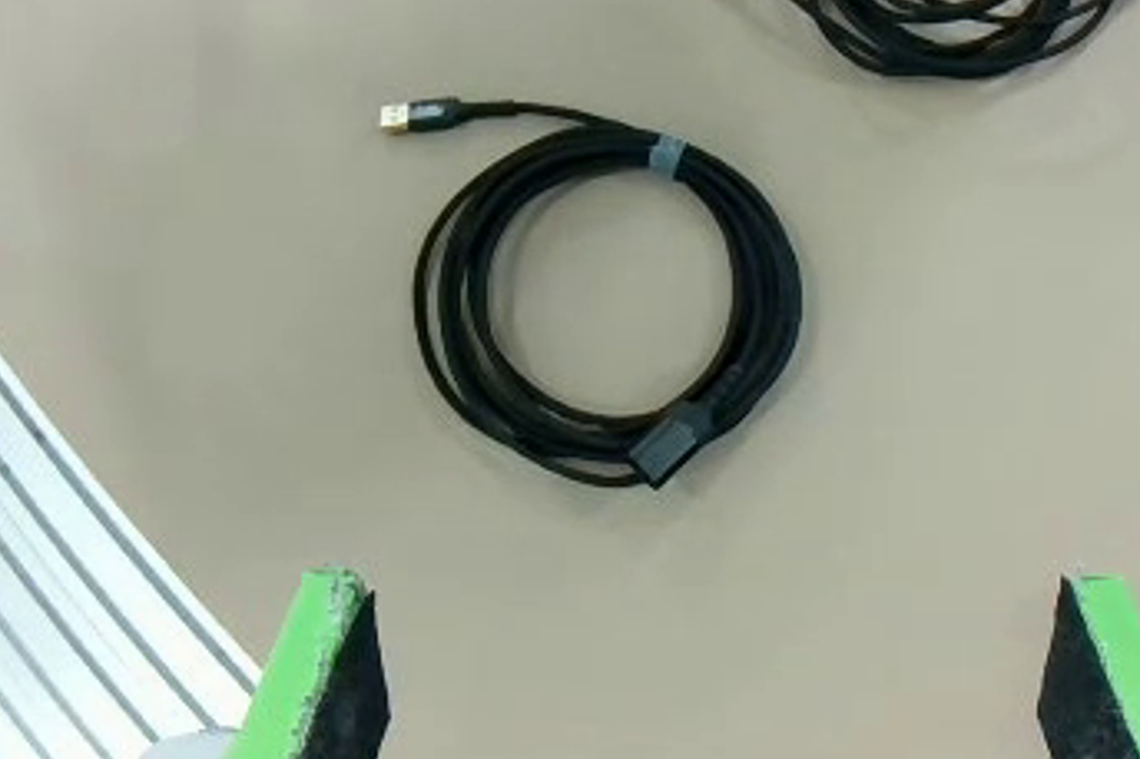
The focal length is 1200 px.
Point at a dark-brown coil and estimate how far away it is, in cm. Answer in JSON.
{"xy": [449, 319], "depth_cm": 46.3}
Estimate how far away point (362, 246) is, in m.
0.48
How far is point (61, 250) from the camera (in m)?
0.49
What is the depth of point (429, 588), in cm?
44.2
